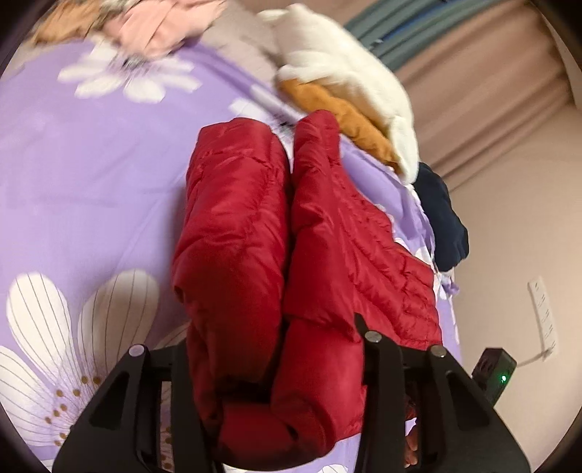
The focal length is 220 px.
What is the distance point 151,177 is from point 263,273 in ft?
0.603

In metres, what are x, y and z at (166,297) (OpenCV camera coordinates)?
(-0.098, 0.047, 0.150)

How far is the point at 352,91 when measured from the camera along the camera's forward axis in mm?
380

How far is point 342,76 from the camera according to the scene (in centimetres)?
34.6

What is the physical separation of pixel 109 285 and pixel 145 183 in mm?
103

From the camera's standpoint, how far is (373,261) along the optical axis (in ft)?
0.743

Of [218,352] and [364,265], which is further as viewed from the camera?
[364,265]

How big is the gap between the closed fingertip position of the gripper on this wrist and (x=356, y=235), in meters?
0.116

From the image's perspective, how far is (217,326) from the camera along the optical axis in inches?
2.48

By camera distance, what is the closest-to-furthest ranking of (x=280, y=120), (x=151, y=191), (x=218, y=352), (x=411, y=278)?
(x=218, y=352), (x=151, y=191), (x=411, y=278), (x=280, y=120)

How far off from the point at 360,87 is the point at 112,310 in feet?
1.706

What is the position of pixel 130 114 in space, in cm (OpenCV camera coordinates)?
(-19.8, -15.0, 18.8)

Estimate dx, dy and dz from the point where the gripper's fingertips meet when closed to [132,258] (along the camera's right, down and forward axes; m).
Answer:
(-0.126, -0.017, 0.013)

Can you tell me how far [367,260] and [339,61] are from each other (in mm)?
387

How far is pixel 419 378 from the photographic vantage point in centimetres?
6.3

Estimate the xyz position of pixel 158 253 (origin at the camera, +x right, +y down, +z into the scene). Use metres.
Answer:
(-0.110, 0.014, 0.161)

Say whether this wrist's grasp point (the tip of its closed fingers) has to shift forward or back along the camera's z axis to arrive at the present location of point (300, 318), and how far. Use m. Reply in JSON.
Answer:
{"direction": "back", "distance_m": 0.062}

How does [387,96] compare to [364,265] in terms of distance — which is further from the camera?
[387,96]

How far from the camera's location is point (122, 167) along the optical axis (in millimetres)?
164

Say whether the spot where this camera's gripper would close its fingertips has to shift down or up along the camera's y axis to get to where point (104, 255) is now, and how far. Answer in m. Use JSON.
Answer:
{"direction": "up", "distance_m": 0.020}

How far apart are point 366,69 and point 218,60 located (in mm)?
309

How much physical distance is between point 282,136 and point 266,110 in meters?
0.073

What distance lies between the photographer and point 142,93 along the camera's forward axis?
21.0 centimetres

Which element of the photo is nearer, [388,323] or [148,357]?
[148,357]

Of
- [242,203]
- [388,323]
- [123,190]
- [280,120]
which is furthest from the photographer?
[280,120]

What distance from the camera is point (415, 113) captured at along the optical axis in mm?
1003

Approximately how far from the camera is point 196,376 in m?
0.056
